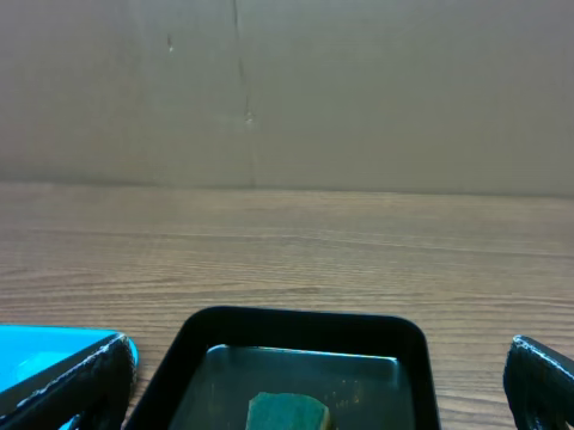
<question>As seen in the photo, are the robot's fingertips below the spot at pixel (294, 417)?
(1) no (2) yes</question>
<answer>(1)</answer>
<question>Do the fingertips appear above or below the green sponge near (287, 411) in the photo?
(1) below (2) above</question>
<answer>(2)</answer>
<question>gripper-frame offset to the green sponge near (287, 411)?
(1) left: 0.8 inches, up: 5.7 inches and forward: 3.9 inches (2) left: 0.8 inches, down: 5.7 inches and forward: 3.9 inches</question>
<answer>(2)</answer>
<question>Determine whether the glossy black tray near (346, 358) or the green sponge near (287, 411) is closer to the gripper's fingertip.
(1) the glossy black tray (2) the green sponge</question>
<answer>(2)</answer>
